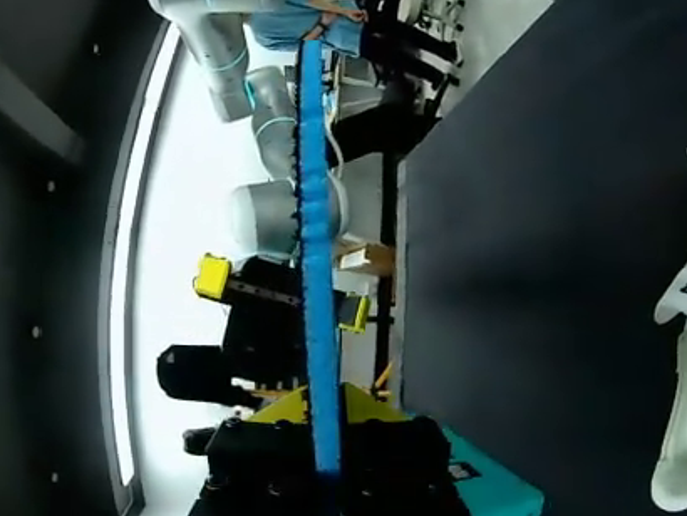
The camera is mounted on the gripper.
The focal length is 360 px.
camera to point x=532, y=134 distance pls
about 0.447 meters
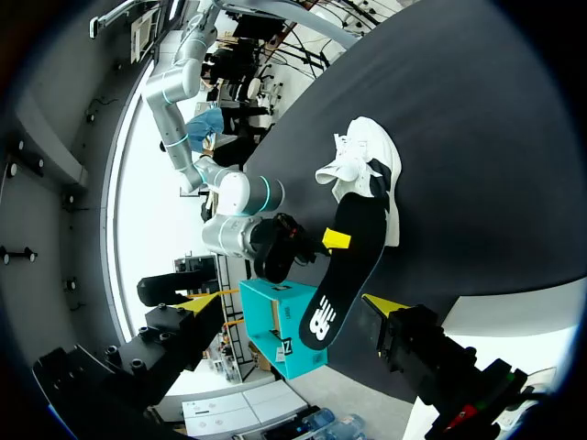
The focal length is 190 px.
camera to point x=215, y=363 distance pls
about 2.639 meters
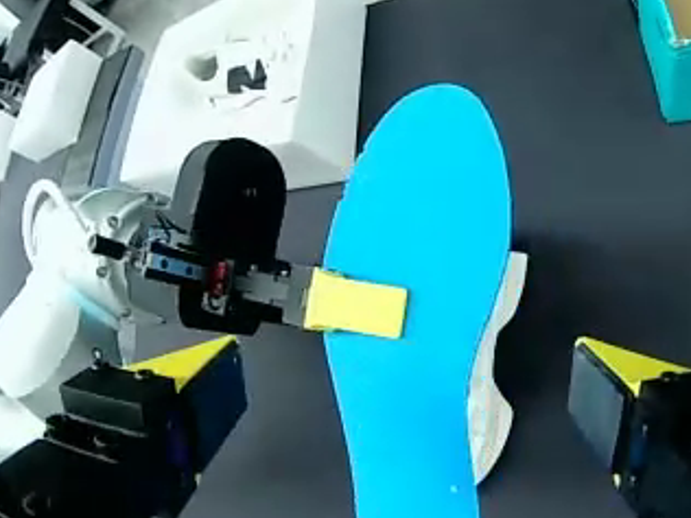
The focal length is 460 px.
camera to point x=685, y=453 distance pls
about 0.057 meters
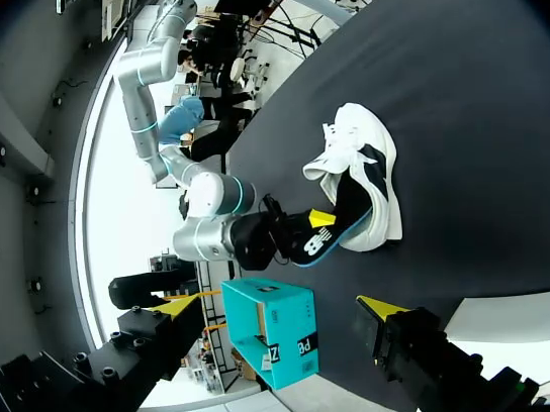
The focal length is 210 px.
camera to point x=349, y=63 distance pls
about 0.412 meters
